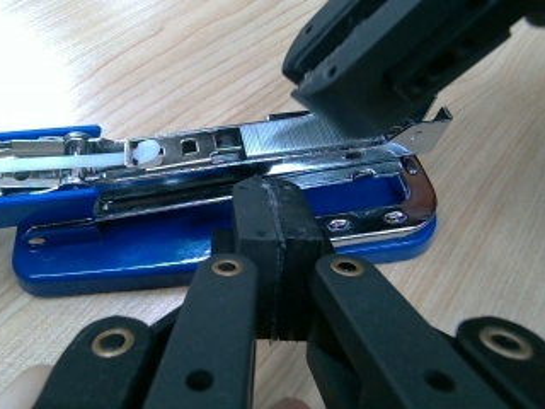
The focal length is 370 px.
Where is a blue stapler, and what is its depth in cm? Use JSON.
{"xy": [116, 205], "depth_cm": 10.4}
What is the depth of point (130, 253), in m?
0.11
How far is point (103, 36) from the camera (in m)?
0.19
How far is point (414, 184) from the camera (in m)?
0.12
